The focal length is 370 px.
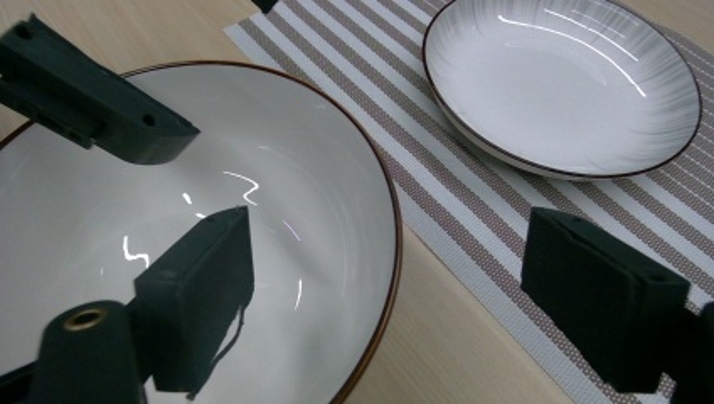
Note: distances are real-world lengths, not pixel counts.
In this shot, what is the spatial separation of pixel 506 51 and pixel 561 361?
22.4cm

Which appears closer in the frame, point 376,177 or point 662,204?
point 376,177

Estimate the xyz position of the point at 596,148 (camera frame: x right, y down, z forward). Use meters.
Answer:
(0.160, -0.035, 0.242)

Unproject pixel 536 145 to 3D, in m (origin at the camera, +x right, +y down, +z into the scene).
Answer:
(0.120, -0.037, 0.244)

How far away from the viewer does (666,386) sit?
185mm

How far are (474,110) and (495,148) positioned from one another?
0.057m

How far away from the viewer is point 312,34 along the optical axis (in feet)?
0.988

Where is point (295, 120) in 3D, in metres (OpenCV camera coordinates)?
(-0.020, -0.027, 0.121)

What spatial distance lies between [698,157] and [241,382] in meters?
0.324

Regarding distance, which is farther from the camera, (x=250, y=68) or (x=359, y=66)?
(x=359, y=66)

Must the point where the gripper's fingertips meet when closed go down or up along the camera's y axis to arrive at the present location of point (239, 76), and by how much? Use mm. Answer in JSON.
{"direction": "up", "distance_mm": 46}

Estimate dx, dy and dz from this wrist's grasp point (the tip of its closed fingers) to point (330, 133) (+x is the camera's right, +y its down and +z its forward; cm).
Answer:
(-1.7, -2.8, 0.2)

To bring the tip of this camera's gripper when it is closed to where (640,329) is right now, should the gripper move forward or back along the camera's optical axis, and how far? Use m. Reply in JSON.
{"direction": "back", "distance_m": 0.050}

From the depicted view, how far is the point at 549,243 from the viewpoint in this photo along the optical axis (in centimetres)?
8.3

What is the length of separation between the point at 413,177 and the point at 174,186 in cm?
14.3

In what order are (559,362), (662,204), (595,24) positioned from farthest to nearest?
(595,24) > (662,204) > (559,362)

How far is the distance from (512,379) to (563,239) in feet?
0.456

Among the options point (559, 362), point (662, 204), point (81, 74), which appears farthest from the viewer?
point (662, 204)

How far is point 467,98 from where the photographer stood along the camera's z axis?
26.3 cm

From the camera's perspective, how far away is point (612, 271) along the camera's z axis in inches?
2.60

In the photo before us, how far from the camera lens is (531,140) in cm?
24.6

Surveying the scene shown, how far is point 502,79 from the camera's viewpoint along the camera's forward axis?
0.896ft

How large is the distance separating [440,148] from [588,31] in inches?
6.44

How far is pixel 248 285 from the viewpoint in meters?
0.088

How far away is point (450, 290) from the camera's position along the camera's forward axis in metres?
0.206

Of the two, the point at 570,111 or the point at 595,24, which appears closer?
the point at 570,111

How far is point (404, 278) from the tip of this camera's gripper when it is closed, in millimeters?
105
